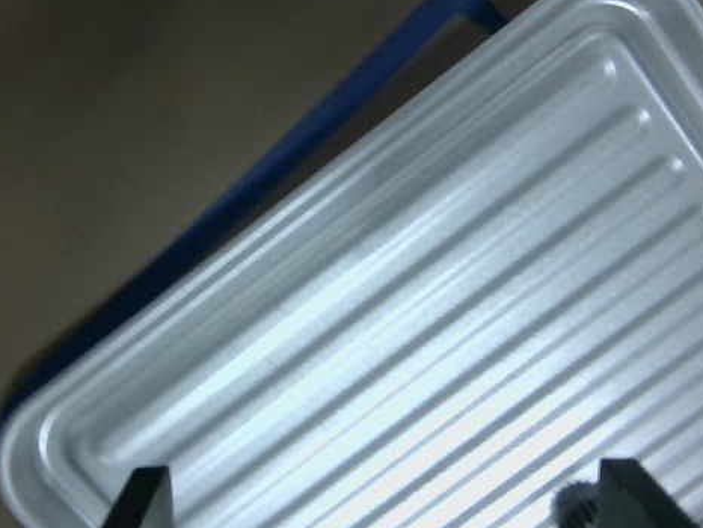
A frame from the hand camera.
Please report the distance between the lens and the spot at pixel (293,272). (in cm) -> 22.4 centimeters
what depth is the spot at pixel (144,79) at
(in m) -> 0.210 meters
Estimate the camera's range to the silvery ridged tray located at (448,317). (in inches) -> 9.1 inches
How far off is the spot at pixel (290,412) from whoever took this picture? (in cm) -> 23.4 centimeters
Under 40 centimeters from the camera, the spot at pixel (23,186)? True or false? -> True
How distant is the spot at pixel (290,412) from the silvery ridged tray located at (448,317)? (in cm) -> 6.1 centimeters
